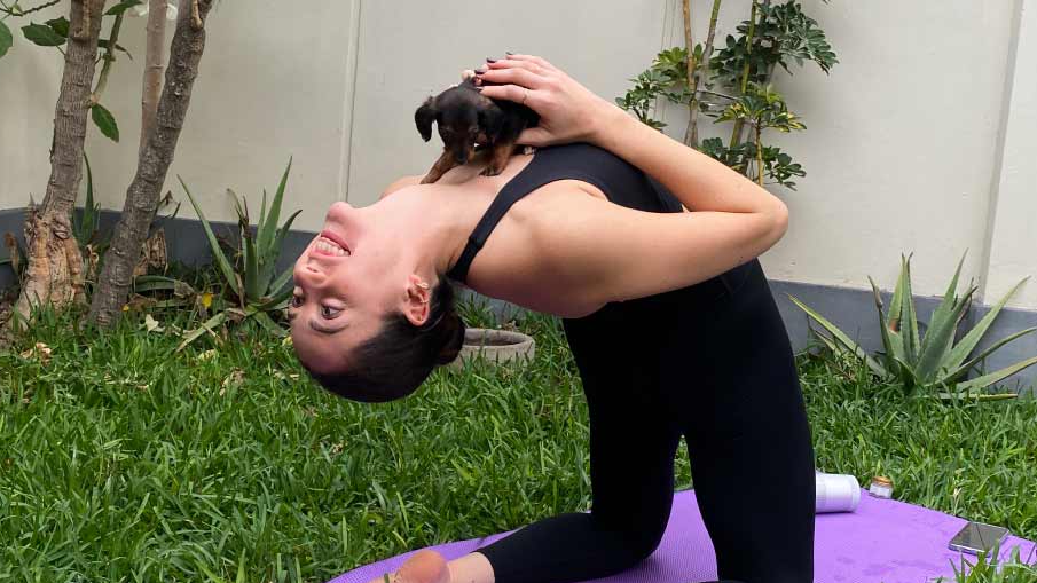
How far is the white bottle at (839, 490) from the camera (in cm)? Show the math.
Edge pixels: (815, 491), (862, 491)
Actual size across the line of sight ≈ 12.7 cm
Size in pixels = 862 − 815 = 47 px
Focal length ≈ 1200 px
Depth = focal length × actual size / size in pixels = 1200 × 12.7 / 47 = 324.3 cm
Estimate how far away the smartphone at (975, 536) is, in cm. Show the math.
Edge pixels: (949, 547), (1008, 530)
Actual size across the line of sight ≈ 15.7 cm
Size in pixels = √((1008 − 949)² + (547 − 530)²) = 61 px
Depth = focal length × actual size / size in pixels = 1200 × 15.7 / 61 = 308.9 cm
